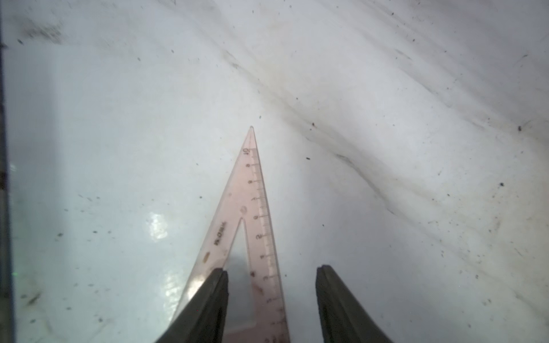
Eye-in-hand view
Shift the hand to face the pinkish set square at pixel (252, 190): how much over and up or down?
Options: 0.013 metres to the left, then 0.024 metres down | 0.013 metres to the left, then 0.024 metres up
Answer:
0.013 metres to the left, then 0.024 metres up
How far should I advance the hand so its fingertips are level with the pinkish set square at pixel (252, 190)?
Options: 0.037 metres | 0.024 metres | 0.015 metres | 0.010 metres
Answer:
0.037 metres
